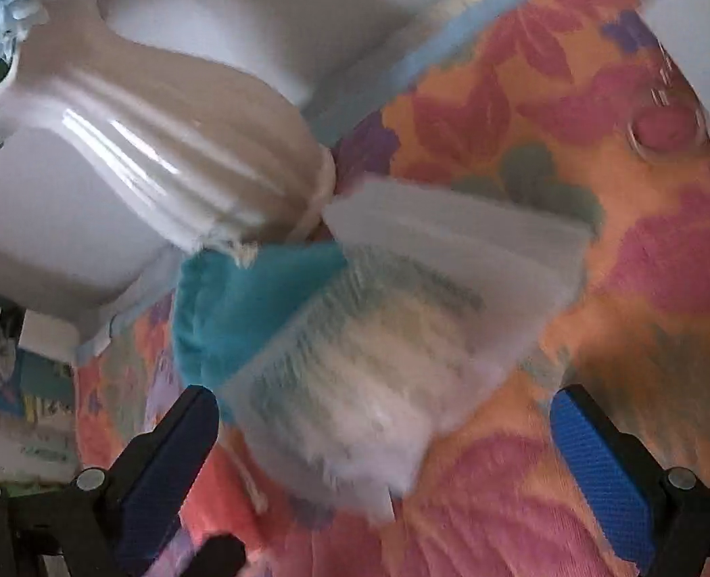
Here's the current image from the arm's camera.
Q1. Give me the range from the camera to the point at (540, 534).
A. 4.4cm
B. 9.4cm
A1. B

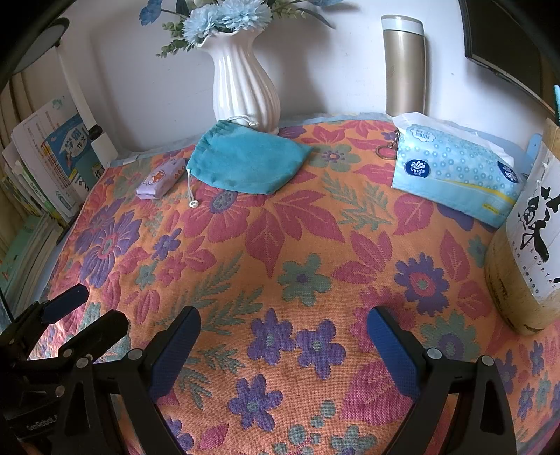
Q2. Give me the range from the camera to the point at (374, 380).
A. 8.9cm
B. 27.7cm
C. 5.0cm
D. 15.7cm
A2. A

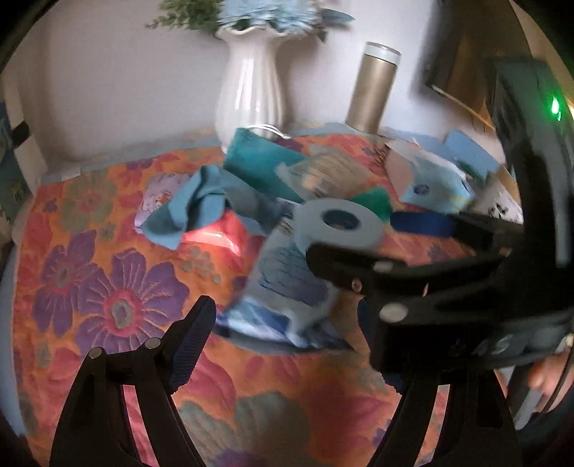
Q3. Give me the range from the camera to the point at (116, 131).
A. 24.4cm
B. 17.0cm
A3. A

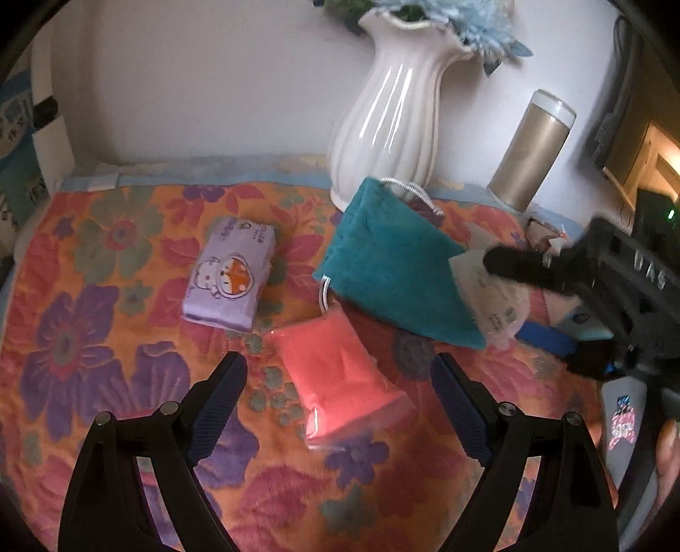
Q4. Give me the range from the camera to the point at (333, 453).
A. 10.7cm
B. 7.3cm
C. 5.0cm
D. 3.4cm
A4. A

